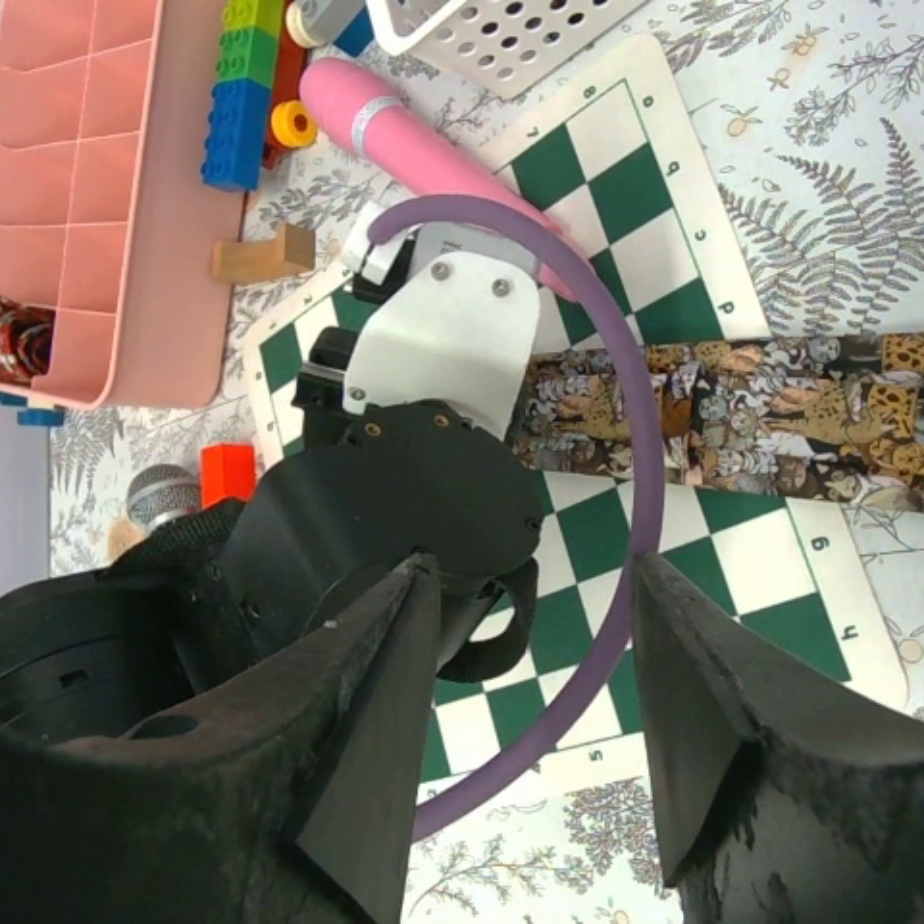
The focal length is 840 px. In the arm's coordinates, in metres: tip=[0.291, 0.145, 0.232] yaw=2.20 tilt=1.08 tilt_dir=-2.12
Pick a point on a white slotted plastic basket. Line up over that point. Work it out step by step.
White slotted plastic basket: pixel (491, 39)
Going straight down, the gripper lands at: (863, 551)
Error right in the picture ≈ -0.146 m
Error up in the picture ≈ 0.238 m
Picture right, in the arm's axes = (cos(yaw), sin(yaw)) = (cos(2.20), sin(2.20)) = (-0.589, 0.808)
Picture up, in the arm's axes = (-sin(yaw), cos(yaw)) = (-0.808, -0.589)
Move = error right × picture right + error up × picture up = -0.146 × (-0.589, 0.808) + 0.238 × (-0.808, -0.589) = (-0.106, -0.258) m
New position = tip + move = (0.291, 0.145) + (-0.106, -0.258) = (0.185, -0.113) m
Distance to move = √((-0.106)² + (-0.258)²) = 0.279 m
Lined up before moving (within 0.02 m)? 0.279 ≥ 0.02, so no
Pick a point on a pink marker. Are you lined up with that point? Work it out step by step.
Pink marker: pixel (357, 106)
Going straight down, the gripper lands at: (863, 551)
Error right in the picture ≈ -0.246 m
Error up in the picture ≈ 0.241 m
Picture right, in the arm's axes = (cos(yaw), sin(yaw)) = (cos(2.20), sin(2.20)) = (-0.589, 0.808)
Picture up, in the arm's axes = (-sin(yaw), cos(yaw)) = (-0.808, -0.589)
Move = error right × picture right + error up × picture up = -0.246 × (-0.589, 0.808) + 0.241 × (-0.808, -0.589) = (-0.050, -0.341) m
New position = tip + move = (0.291, 0.145) + (-0.050, -0.341) = (0.241, -0.196) m
Distance to move = √((-0.050)² + (-0.341)²) = 0.345 m
Lined up (within 0.02 m)? 0.345 ≥ 0.02, so no
